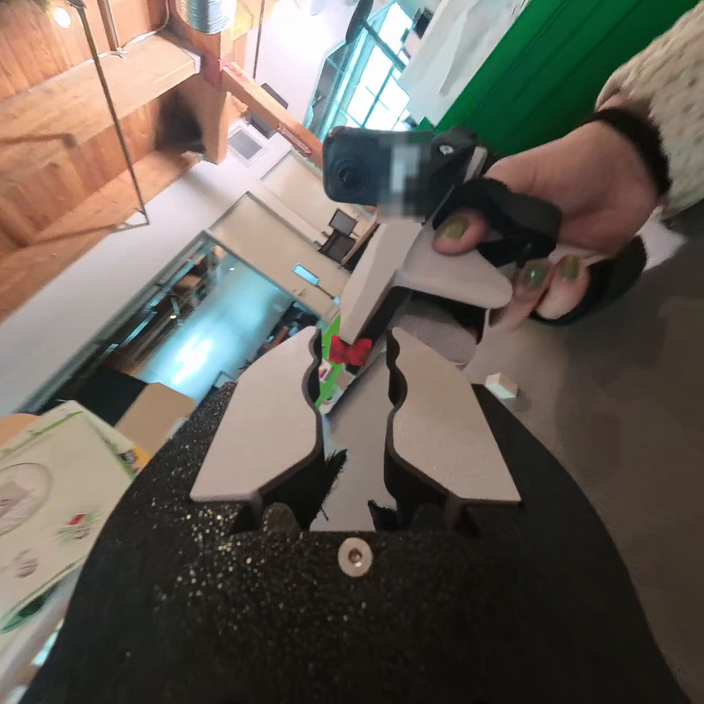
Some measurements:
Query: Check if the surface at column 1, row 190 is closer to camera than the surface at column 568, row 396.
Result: no
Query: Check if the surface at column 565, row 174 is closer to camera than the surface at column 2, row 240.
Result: yes
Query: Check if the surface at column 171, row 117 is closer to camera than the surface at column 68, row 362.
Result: no
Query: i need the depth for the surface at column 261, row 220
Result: about 14.6 ft
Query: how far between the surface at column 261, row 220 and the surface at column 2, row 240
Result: about 9.0 ft
